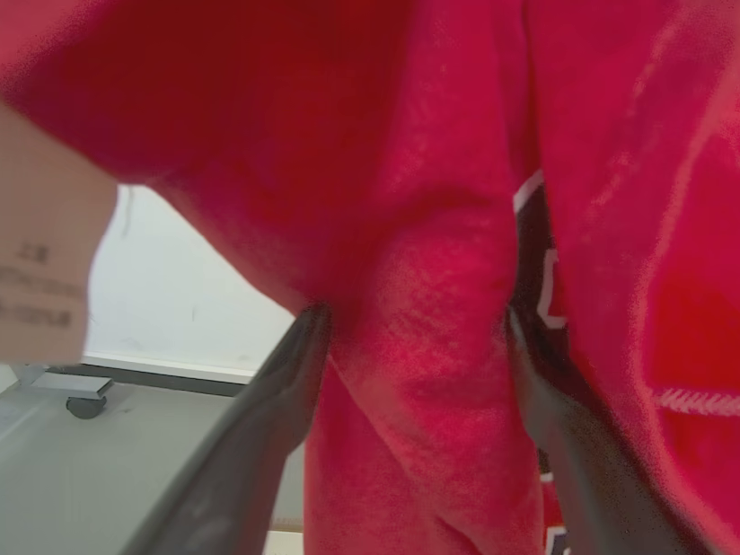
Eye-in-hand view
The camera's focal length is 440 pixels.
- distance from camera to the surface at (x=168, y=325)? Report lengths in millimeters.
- around 833 millimeters
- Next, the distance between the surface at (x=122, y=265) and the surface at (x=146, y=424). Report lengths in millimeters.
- around 285 millimeters
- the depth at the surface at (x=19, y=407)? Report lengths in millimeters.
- around 871 millimeters
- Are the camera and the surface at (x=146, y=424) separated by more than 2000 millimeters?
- no
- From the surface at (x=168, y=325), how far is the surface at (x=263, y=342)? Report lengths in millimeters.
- around 186 millimeters
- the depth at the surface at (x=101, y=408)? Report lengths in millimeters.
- around 872 millimeters
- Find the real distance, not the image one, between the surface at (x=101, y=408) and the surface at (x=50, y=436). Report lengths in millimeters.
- around 91 millimeters
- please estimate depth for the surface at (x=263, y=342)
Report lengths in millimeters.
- around 776 millimeters
